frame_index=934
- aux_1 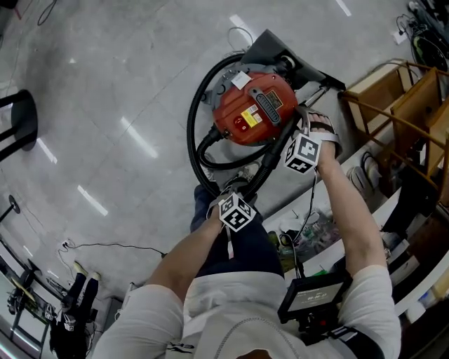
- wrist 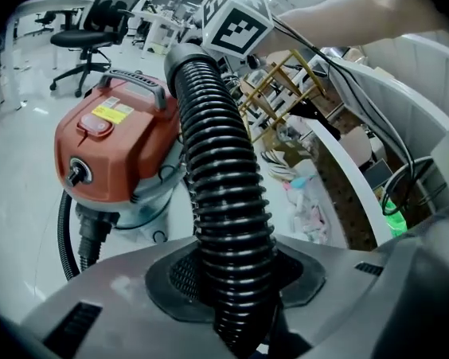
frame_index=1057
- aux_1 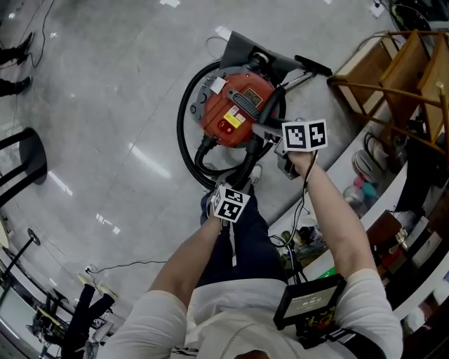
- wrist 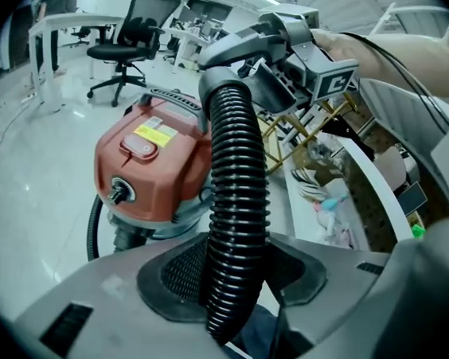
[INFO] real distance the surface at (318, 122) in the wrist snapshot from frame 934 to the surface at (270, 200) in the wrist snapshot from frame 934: 49.4 cm
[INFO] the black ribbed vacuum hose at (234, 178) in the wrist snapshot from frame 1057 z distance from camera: 7.6 cm
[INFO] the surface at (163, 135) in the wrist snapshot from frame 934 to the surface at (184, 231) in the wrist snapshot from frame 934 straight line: 42.8 cm
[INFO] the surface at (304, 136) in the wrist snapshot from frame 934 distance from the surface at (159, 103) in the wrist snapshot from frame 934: 145.5 cm
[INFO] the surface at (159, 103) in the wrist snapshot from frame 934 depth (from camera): 17.6 cm
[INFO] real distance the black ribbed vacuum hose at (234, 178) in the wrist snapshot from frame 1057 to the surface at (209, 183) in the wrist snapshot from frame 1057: 18.9 cm
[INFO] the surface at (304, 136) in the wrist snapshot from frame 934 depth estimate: 115.2 cm
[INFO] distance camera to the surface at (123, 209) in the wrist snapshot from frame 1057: 16.5 cm
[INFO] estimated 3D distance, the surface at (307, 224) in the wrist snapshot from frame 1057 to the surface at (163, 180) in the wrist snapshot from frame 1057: 72.1 cm
